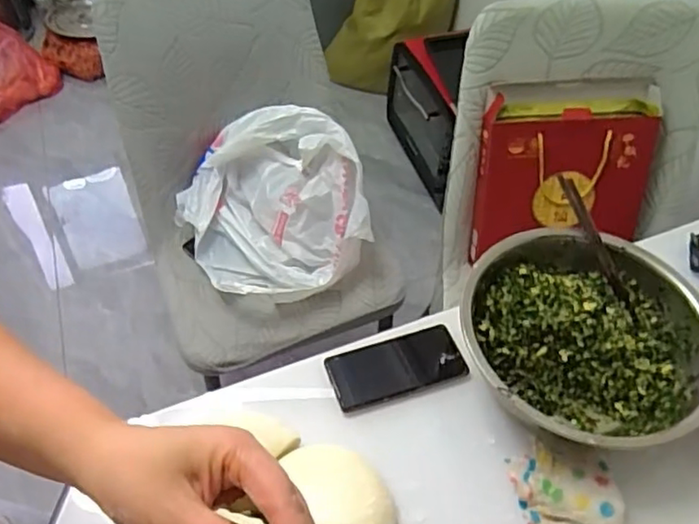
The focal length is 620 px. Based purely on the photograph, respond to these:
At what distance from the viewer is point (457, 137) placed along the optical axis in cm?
110.8

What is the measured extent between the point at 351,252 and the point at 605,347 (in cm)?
52.8

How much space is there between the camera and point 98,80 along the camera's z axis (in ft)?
7.96

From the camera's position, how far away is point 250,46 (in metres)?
1.17

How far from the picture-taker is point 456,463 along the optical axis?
69.4 cm

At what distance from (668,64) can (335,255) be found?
0.65 meters

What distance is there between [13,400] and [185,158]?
0.97 metres

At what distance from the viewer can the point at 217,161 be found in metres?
1.20

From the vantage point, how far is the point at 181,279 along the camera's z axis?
3.768 feet

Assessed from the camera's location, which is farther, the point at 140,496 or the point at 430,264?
the point at 430,264

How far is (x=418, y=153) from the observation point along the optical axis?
2037 millimetres

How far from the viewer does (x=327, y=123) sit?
1.15 meters

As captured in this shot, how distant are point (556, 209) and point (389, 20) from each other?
1.28 metres

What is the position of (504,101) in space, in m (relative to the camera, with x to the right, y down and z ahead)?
(0.257, -0.269, 1.062)

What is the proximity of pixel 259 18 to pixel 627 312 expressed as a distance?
0.81 m

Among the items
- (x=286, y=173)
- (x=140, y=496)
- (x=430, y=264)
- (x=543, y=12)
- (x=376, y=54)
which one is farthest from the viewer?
(x=376, y=54)

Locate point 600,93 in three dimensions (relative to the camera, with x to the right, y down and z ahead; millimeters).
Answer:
(425, -287, 1090)

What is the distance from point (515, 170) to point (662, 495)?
0.58 metres

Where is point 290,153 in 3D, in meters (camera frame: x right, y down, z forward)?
(-0.117, -0.215, 1.227)

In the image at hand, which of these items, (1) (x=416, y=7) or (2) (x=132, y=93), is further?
(1) (x=416, y=7)

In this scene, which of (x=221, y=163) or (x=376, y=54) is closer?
(x=221, y=163)

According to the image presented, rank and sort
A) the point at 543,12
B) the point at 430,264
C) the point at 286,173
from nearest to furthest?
the point at 543,12 → the point at 286,173 → the point at 430,264

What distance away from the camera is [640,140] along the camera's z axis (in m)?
1.11
